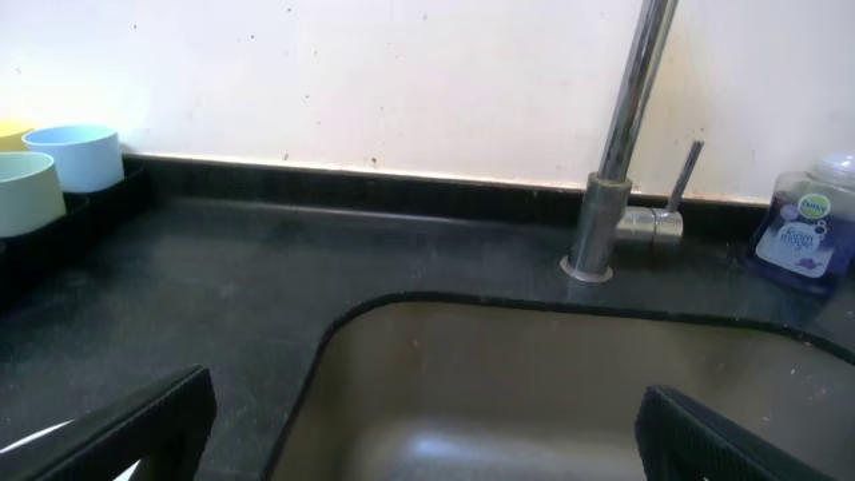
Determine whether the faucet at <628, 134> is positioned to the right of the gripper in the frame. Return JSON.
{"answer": true}
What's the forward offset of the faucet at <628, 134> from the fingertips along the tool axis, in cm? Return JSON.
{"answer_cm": 28.9}
